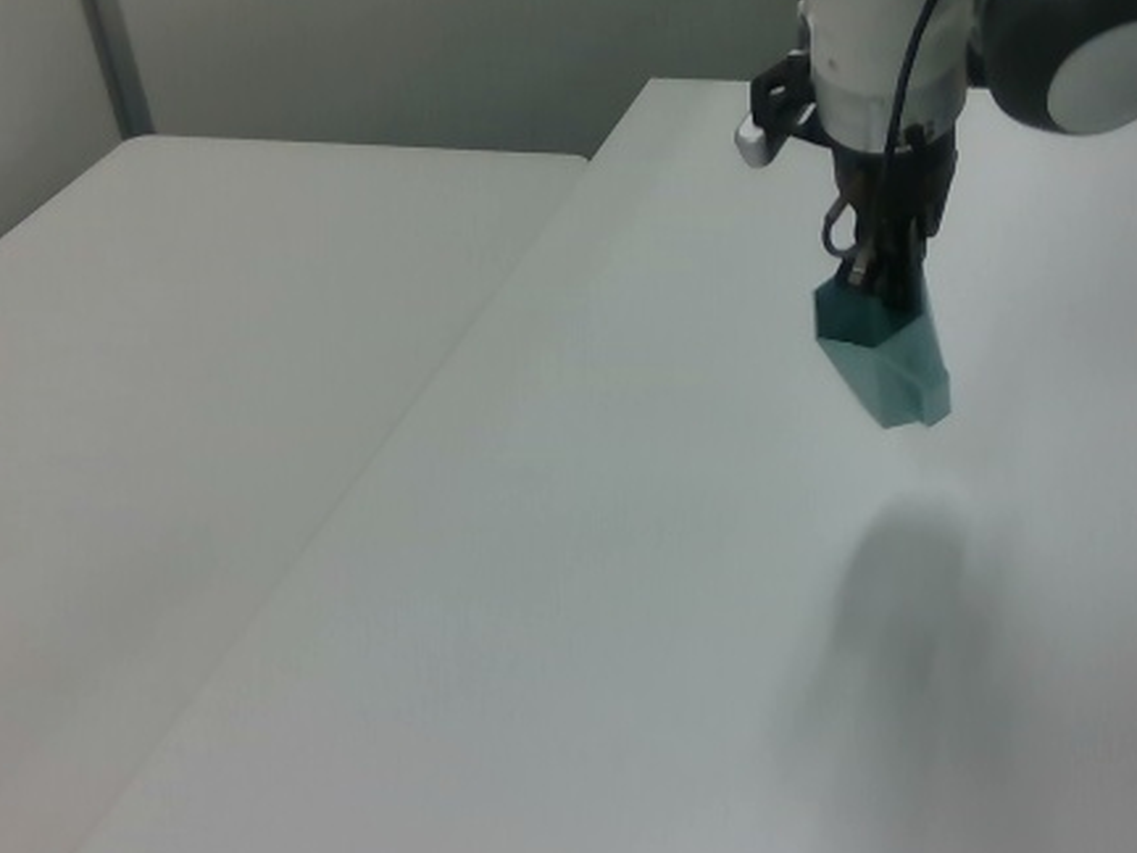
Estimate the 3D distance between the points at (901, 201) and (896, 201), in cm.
0.3
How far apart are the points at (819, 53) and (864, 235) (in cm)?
13.9
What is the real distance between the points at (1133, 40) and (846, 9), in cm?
15.5
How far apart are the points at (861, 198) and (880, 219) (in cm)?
2.1
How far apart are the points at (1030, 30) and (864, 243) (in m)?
0.24
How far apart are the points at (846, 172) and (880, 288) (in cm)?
8.9
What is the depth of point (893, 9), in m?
0.85
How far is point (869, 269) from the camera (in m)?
1.03
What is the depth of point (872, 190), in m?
0.98
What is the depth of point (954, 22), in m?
0.89
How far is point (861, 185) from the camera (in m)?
0.98
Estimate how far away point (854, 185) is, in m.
0.99
